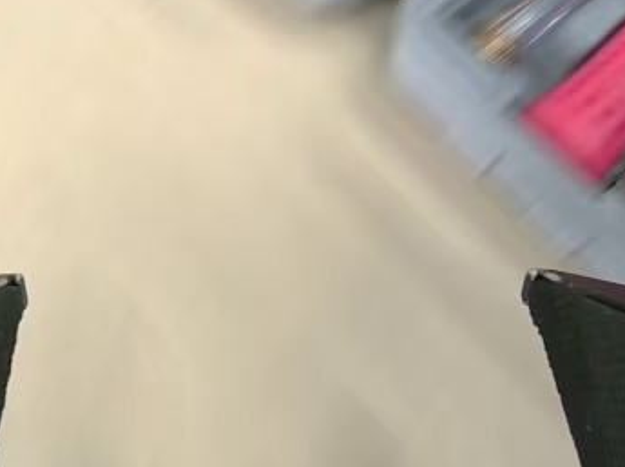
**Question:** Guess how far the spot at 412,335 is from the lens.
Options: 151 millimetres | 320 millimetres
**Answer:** 151 millimetres

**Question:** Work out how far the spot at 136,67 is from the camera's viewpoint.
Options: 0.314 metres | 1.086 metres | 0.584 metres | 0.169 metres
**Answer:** 0.169 metres

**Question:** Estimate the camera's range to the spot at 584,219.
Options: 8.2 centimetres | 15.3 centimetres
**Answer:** 15.3 centimetres

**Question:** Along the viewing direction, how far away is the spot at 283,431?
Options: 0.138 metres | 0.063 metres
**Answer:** 0.138 metres

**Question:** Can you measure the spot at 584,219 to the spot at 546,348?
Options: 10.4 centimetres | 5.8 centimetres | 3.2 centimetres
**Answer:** 5.8 centimetres

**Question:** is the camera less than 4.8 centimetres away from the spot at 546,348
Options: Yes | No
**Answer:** No

